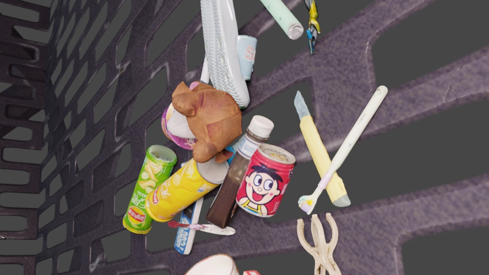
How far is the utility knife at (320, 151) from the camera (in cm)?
63.9
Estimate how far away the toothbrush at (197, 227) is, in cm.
87.8
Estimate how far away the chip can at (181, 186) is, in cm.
88.2
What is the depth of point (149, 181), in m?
1.040
